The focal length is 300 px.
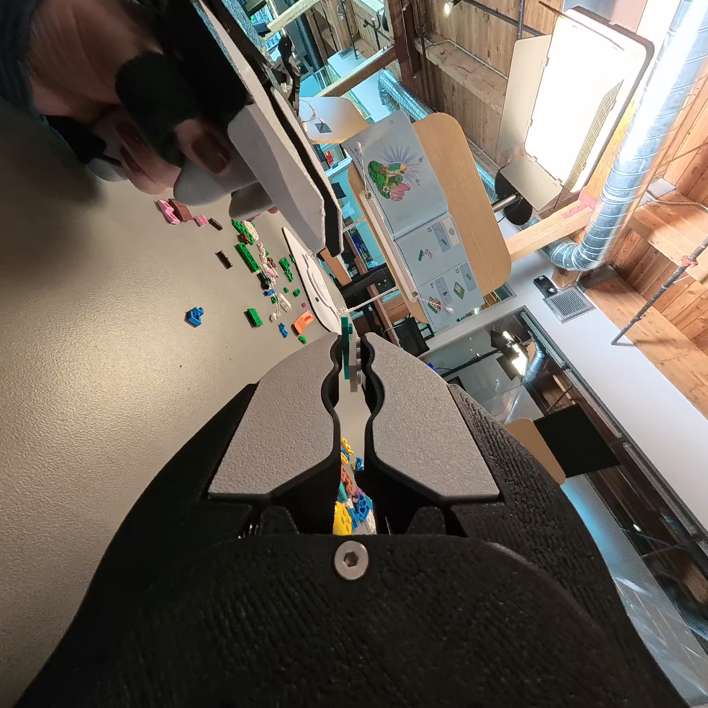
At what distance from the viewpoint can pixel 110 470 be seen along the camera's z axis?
0.358 feet

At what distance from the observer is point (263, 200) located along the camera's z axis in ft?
0.549

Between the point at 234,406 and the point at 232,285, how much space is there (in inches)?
8.29

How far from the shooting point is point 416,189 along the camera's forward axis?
1.760 ft

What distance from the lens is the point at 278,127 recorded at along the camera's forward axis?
0.402 ft

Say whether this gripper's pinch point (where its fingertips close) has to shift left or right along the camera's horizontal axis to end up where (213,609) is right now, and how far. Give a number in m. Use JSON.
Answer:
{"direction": "left", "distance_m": 0.021}

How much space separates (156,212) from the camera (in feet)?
0.686

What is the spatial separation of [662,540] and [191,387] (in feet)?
14.251

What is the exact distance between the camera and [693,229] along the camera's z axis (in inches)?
94.00

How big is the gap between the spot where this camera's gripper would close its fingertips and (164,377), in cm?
9.9

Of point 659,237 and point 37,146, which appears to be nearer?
point 37,146

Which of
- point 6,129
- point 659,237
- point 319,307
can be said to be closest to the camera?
point 6,129

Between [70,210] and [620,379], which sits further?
[620,379]

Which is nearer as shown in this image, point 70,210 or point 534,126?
point 70,210

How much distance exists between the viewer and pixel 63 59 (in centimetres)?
11.8

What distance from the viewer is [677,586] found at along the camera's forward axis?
8.669 feet

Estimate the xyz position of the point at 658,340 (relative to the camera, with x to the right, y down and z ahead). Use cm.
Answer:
(330.7, -14.2, 322.3)

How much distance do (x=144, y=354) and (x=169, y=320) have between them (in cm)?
3.4

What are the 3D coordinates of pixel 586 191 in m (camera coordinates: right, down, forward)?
(2.133, -1.491, 2.721)

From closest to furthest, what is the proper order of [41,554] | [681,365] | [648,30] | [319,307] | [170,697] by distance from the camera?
[170,697]
[41,554]
[319,307]
[648,30]
[681,365]

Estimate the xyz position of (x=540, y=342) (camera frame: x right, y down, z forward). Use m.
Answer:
(2.445, -0.153, 3.904)

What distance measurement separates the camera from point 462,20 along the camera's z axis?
4034 millimetres

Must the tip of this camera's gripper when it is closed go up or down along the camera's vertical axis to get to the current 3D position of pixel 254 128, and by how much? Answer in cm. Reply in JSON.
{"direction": "up", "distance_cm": 7.4}

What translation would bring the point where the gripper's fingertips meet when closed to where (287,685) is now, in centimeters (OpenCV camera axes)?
(-0.9, 5.2, -10.6)

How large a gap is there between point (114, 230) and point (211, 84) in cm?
10.5

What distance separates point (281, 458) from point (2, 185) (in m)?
0.163

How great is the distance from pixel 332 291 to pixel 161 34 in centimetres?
64.4
